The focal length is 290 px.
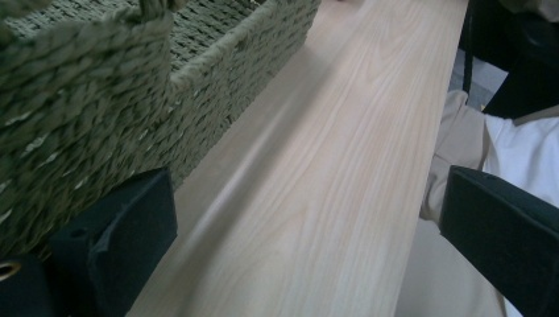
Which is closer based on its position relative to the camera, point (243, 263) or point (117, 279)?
point (117, 279)

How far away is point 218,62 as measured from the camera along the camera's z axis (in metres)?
0.119

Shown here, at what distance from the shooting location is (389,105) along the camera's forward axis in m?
0.241

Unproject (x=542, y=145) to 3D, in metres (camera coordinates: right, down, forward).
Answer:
(0.297, -0.014, 0.321)

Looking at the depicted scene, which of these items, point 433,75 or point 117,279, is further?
point 433,75

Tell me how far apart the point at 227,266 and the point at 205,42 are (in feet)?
0.520

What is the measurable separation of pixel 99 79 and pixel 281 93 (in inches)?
6.16

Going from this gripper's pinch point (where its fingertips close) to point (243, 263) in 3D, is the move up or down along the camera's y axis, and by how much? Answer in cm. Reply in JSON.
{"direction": "down", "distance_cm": 4.6}

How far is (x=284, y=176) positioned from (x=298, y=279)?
0.198 feet

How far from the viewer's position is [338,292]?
0.500 ft

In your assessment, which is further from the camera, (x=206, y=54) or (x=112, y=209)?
(x=206, y=54)

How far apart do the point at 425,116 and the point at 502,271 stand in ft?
0.645

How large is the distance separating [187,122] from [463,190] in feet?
0.346

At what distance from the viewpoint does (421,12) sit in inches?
13.59

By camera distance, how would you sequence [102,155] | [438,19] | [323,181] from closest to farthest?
[102,155] < [323,181] < [438,19]

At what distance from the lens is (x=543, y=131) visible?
1.091 feet

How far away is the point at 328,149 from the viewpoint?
19.9 centimetres

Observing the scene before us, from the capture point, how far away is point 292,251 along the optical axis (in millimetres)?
157

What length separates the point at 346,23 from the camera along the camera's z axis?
0.287 meters

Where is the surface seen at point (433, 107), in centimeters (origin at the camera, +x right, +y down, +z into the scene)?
(13.8, -4.6, 25.6)

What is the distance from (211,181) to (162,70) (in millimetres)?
88

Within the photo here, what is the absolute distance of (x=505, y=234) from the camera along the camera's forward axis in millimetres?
72

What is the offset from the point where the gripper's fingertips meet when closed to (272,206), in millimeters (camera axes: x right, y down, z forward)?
(-14, 20, 54)

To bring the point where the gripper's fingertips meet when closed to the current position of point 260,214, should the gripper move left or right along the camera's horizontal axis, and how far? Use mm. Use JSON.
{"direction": "left", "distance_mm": 21}

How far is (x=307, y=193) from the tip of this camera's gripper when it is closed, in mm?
66

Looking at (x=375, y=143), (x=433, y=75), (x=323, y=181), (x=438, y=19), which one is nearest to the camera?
(x=323, y=181)

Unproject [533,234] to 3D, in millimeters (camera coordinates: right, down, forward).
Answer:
(58, 17, 65)
